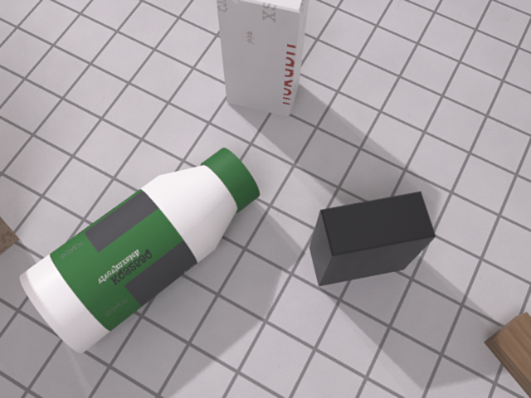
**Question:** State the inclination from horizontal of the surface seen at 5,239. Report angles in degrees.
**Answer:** 90 deg.

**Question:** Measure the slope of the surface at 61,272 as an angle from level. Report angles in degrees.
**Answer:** 11 deg.

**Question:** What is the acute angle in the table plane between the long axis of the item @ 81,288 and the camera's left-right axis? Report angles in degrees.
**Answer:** 40 deg.

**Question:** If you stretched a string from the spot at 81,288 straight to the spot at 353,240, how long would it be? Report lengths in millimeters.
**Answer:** 113 millimeters.

